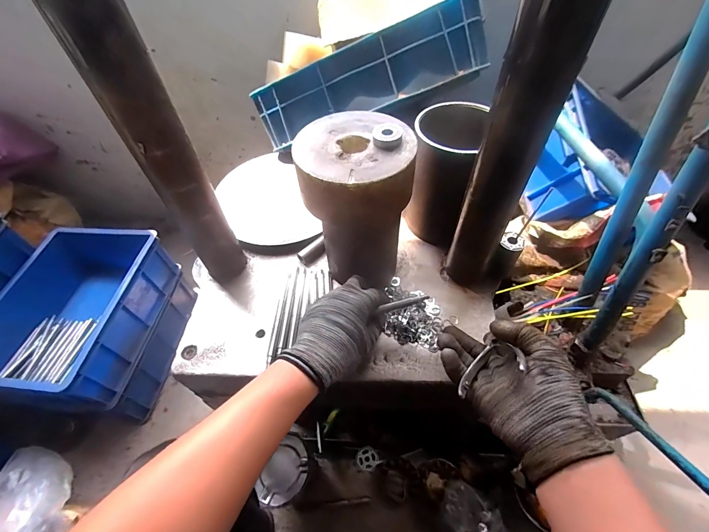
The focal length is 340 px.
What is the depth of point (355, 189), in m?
0.408
